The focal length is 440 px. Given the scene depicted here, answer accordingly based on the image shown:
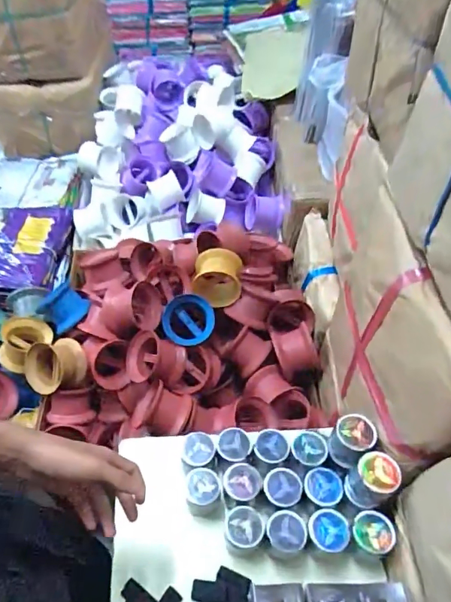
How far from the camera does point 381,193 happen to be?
2.244ft

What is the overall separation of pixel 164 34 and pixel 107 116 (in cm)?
126.1

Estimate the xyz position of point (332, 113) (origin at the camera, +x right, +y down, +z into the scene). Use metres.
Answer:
(0.260, -0.464, 1.146)

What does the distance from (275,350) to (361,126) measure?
474 millimetres

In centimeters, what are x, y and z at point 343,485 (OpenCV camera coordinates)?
(17.1, 27.4, 65.5)

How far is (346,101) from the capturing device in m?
1.08

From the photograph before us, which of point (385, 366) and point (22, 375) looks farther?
point (22, 375)

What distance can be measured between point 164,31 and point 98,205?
1671mm

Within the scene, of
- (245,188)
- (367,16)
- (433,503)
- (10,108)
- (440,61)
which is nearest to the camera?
(440,61)

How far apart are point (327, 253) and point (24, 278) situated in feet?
2.59

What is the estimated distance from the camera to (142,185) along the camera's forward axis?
1380mm

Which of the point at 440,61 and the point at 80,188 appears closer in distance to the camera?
the point at 440,61

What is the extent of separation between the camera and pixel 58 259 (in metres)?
1.21

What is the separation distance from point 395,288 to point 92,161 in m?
1.24

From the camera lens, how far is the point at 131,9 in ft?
7.90

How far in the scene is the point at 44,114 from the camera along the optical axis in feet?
5.07

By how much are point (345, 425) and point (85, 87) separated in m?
1.43

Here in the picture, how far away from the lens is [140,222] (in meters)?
1.32

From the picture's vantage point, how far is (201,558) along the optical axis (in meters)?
0.63

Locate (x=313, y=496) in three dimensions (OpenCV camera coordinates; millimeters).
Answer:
(126, 287, 644)

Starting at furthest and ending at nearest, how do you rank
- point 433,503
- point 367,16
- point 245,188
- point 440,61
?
1. point 245,188
2. point 367,16
3. point 433,503
4. point 440,61

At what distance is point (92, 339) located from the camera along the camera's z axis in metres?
0.93
